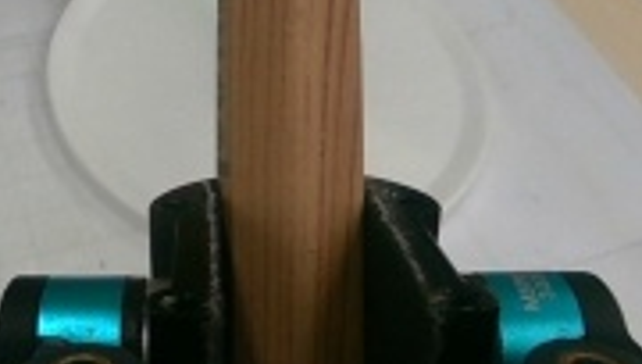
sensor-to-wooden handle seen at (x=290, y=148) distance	3.5 in.
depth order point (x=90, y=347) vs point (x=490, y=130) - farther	Point (x=490, y=130).
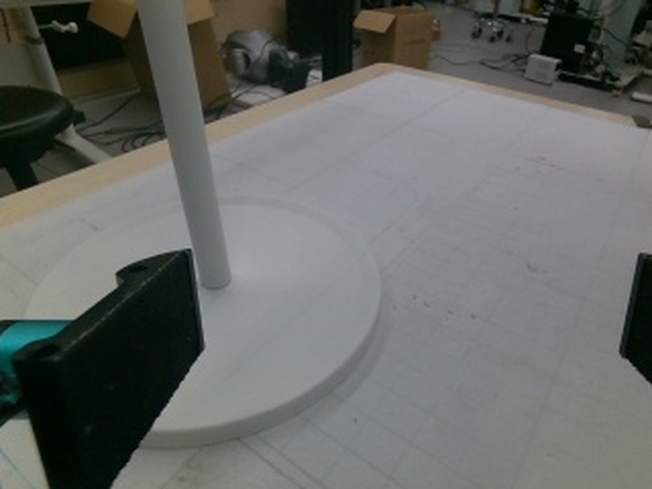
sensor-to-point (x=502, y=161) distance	18.5 in.
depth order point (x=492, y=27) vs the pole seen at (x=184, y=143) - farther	Point (x=492, y=27).
